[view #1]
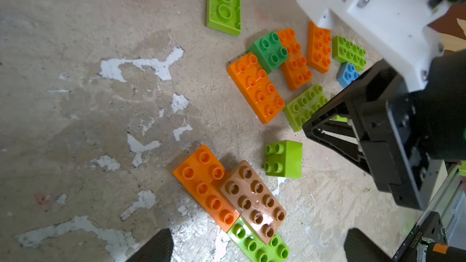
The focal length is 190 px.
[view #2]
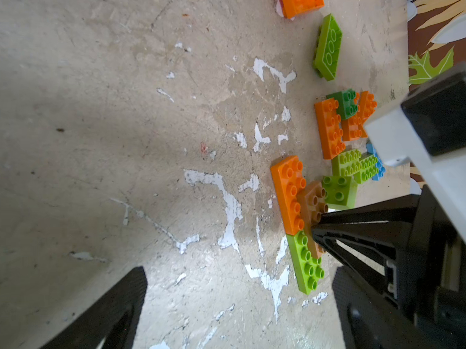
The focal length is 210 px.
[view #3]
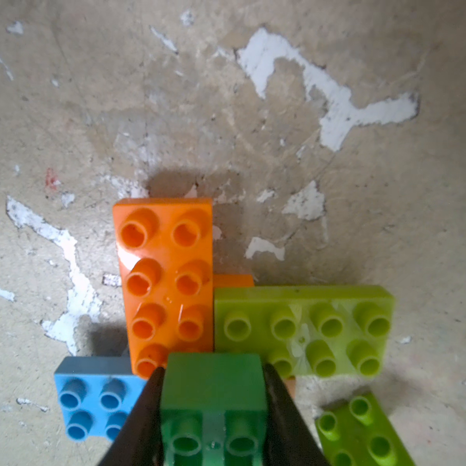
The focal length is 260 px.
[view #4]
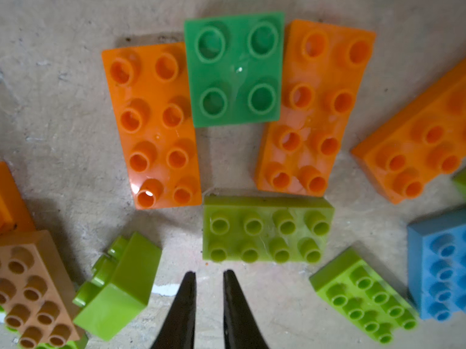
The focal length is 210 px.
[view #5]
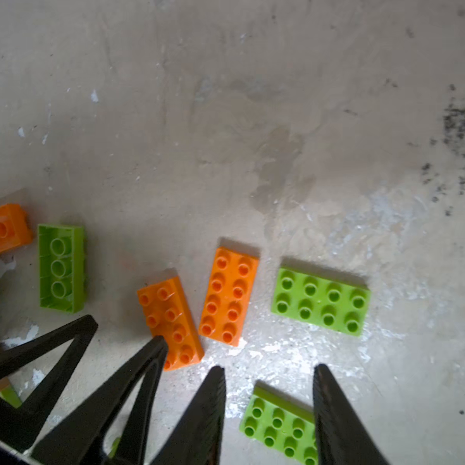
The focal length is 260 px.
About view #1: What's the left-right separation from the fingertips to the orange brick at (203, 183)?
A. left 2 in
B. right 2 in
A.

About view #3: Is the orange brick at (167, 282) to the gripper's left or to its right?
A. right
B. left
B.

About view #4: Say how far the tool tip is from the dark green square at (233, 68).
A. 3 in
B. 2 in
A.

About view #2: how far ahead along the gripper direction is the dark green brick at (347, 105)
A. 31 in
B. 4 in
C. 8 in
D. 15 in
C.

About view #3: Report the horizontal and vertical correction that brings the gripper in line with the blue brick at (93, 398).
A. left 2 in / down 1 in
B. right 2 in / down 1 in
A.

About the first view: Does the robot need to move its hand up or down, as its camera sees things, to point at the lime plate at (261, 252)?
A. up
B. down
B.

